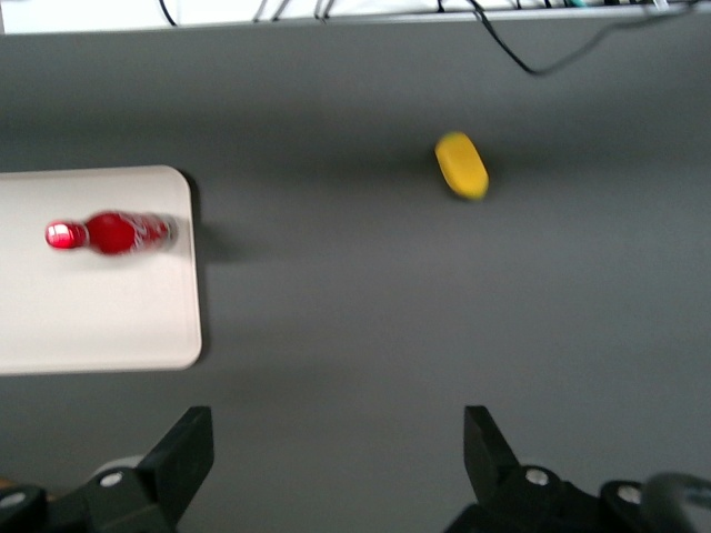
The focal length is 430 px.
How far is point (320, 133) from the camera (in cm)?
56.1
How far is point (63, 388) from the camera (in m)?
0.586
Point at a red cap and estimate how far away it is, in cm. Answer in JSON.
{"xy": [62, 235], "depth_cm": 38.3}
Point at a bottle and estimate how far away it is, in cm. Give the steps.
Pixel: (112, 232)
Edges: (110, 211), (110, 254)
Apparent size = 254 − 211 = 43 px
True size ≈ 4.5 cm
Depth = focal length × true size / apparent size = 430 × 4.5 / 43 = 45.0 cm
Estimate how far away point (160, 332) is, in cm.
57.8
